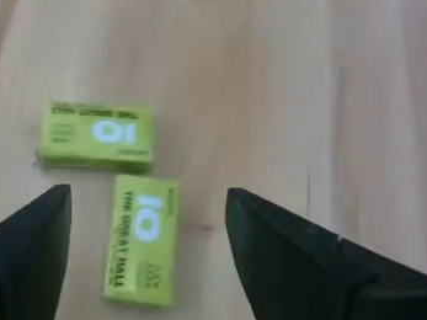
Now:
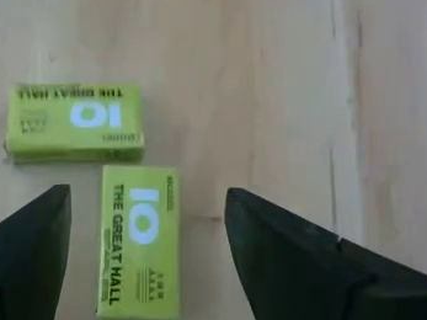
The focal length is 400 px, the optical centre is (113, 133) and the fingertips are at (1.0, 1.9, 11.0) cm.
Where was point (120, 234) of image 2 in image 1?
[127, 231]
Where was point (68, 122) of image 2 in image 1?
[91, 136]
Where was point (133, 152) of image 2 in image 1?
[143, 165]
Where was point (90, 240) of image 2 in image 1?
[101, 234]
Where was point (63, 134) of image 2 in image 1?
[86, 146]
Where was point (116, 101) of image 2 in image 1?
[131, 122]
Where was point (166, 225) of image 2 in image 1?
[166, 228]
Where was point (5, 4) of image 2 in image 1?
[45, 31]
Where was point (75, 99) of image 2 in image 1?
[98, 117]
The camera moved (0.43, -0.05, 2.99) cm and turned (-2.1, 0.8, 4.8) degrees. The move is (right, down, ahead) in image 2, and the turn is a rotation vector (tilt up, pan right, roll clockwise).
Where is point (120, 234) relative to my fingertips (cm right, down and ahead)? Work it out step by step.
In image 1: (127, 231)
Lens distortion: small
Without the rotation = (127, 231) rotated by (2.1, -0.8, -4.8) degrees = (129, 214)
Parallax in y = 214 - 234 = -20 px
Pixels from centre = 214 - 133 = 81 px
Depth = (focal length * move down - pixels from centre * move ahead) / parallax = (400 * (-0.05) - 81 * 2.99) / (-20) = (-20 - 242.19) / (-20) = -262.19 / (-20) = 13.1 cm
Right of the camera = (x - centre x) * depth / focal length = (120 - 113) * 13.1 / 400 = 0.2 cm
Down from the camera = (y - centre y) * depth / focal length = (234 - 133) * 13.1 / 400 = 3.3 cm
From the fingertips = (right, down, depth) - fingertips = (0.2, 3.3, 13.1) - (1.0, 1.9, 11.0) = (-0.8, 1.4, 2.1) cm
Is that point where the fingertips would close? no
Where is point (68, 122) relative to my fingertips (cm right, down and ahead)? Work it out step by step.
In image 1: (91, 136)
Lens distortion: small
Without the rotation = (91, 136) rotated by (2.1, -0.8, -4.8) degrees = (85, 123)
Parallax in x = 85 - 68 = 17 px
Pixels from centre = 85 - 113 = -28 px
Depth = (focal length * move right - pixels from centre * move ahead) / parallax = (400 * 0.43 - (-28) * 2.99) / 17 = (172 - (-83.72)) / 17 = 255.72 / 17 = 15.0 cm
Right of the camera = (x - centre x) * depth / focal length = (68 - 113) * 15.0 / 400 = -1.7 cm
Down from the camera = (y - centre y) * depth / focal length = (122 - 133) * 15.0 / 400 = -0.4 cm
From the fingertips = (right, down, depth) - fingertips = (-1.7, -0.4, 15.0) - (1.0, 1.9, 11.0) = (-2.7, -2.3, 4.0) cm
Is that point where the fingertips would close? no
